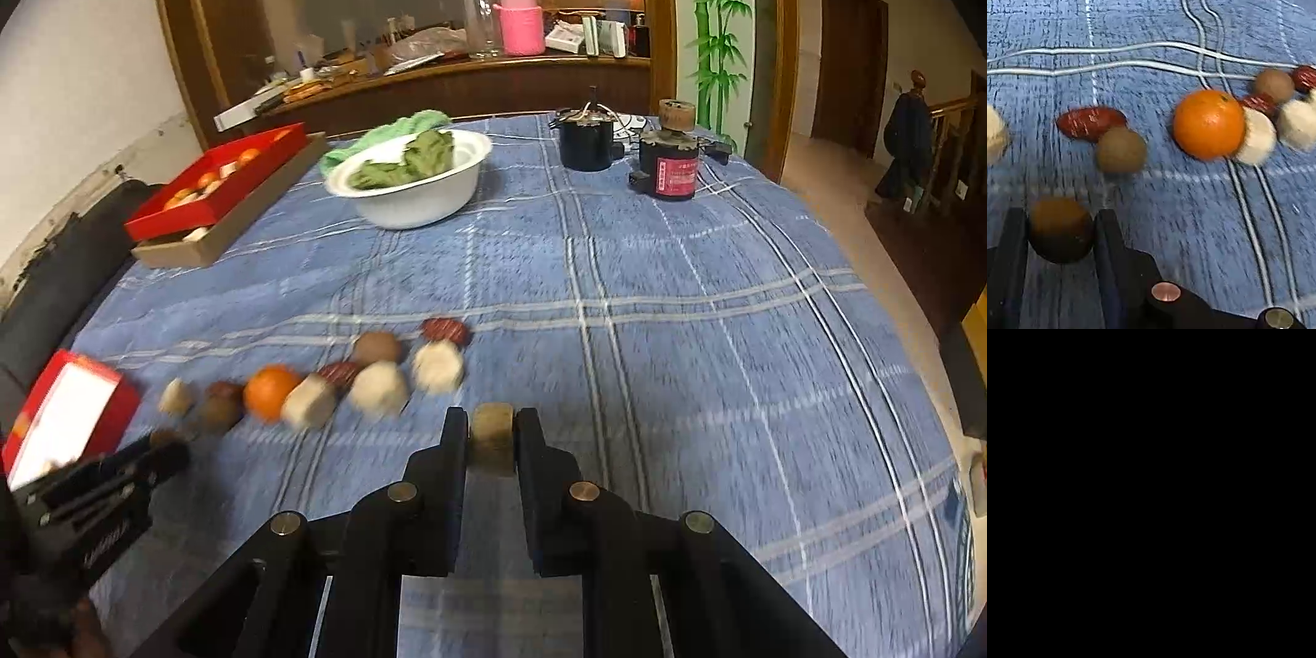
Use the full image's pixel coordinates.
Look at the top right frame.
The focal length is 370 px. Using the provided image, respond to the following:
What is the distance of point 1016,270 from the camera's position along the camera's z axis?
8.8 cm

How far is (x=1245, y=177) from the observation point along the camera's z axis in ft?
0.61

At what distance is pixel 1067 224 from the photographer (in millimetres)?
112

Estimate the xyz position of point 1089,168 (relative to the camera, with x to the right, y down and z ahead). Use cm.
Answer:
(-2.8, 0.2, 16.5)

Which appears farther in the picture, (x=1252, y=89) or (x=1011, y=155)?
(x=1252, y=89)

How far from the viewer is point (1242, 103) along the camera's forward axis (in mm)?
198

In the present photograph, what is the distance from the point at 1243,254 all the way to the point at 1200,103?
70 mm

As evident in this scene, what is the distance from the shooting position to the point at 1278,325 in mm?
76

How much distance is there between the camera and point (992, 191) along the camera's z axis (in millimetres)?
147

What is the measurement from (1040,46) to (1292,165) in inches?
6.25

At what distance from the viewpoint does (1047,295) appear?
0.13 meters

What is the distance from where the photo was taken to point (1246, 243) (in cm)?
16.4

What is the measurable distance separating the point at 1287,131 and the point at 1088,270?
13.0 cm

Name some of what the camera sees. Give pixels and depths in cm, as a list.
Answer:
- small round brown fruit (1061, 229): 11.1 cm

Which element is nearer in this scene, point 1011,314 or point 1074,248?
point 1011,314

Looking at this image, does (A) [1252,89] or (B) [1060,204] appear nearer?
(B) [1060,204]

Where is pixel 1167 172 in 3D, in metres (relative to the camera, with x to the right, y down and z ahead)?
(0.007, 0.004, 0.174)

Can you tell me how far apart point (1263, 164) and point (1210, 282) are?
0.07 m
